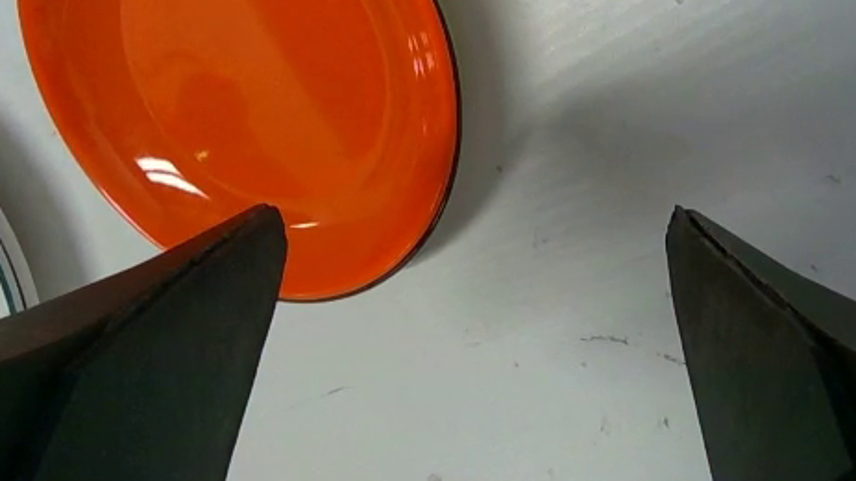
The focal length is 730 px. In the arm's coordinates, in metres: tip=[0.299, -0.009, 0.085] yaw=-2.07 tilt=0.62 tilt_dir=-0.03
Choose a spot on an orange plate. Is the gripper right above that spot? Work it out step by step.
Orange plate: pixel (235, 37)
Where the gripper would land: (561, 123)
Error right in the image ≈ -0.102 m
Error up in the image ≈ 0.021 m
Image right, in the arm's axes = (cos(yaw), sin(yaw)) = (cos(-2.07), sin(-2.07)) = (-0.479, -0.878)
Image up, in the arm's axes = (-sin(yaw), cos(yaw)) = (0.878, -0.479)
Move = error right · image right + error up · image up = -0.102 · (-0.479, -0.878) + 0.021 · (0.878, -0.479) = (0.067, 0.079) m
Target = tip + move = (0.299, -0.009) + (0.067, 0.079) = (0.366, 0.070) m
Length of the move = √(0.067² + 0.079²) = 0.104 m
Lined up (within 0.02 m)? 0.104 ≥ 0.02, so no
